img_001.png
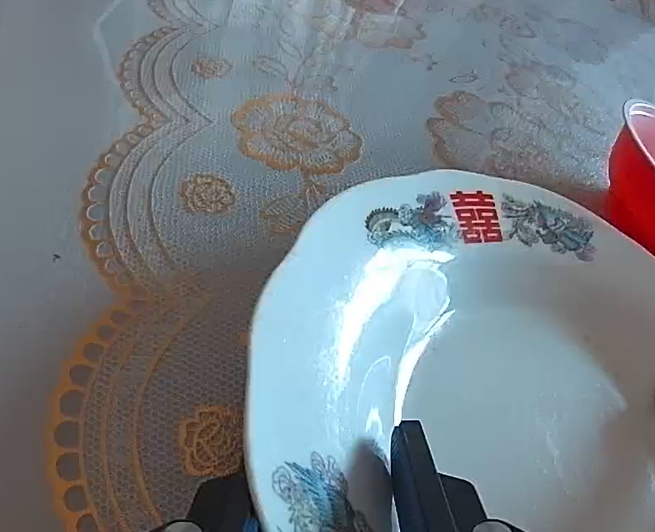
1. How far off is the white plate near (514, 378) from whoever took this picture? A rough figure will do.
I'd estimate 0.17 meters.
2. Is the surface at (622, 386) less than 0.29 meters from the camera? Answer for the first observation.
Yes
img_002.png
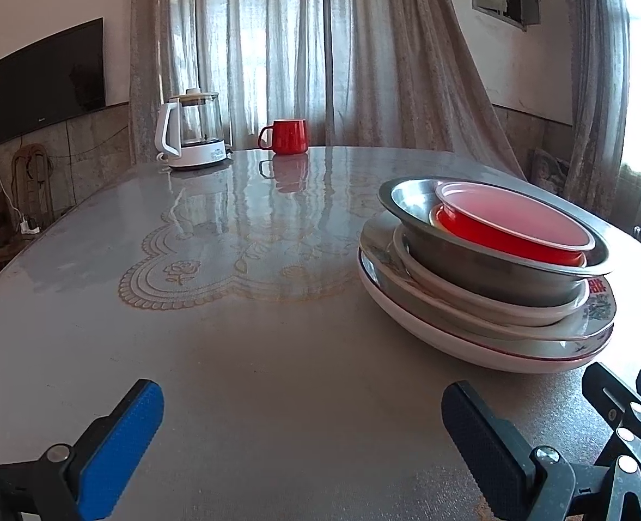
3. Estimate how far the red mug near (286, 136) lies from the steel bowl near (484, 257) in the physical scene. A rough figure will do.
I get 0.70 meters.
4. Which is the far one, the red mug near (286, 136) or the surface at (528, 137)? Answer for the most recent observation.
The surface at (528, 137) is farther.
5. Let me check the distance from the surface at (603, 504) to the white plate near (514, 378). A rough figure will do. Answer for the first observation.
Estimated: 0.06 meters.
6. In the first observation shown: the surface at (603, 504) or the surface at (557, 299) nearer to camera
Pretty sure it's the surface at (603, 504).
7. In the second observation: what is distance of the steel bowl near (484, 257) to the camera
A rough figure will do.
That's 0.14 meters.
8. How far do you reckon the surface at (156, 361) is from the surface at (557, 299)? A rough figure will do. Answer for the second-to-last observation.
About 0.15 meters apart.
